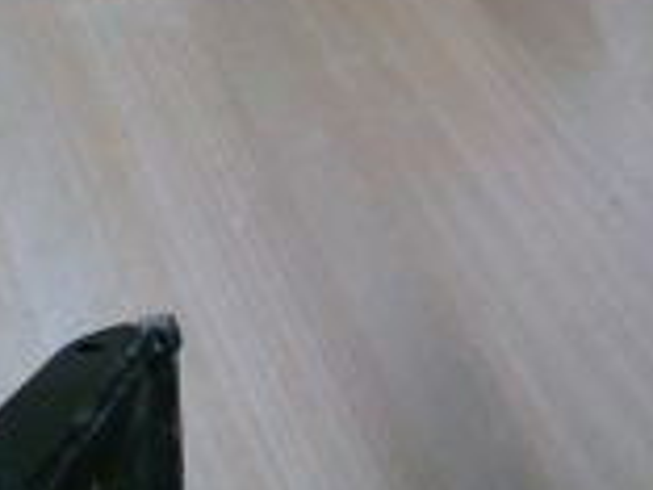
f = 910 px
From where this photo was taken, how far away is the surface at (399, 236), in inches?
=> 7.3 inches or so.
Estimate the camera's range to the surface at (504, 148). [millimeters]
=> I'd estimate 187 millimeters.
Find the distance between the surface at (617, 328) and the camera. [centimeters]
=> I'd estimate 16.9 centimeters.
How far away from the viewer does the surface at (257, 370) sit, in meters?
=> Somewhere near 0.180 meters.
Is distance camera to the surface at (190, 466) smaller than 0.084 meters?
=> no
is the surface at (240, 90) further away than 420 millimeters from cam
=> no
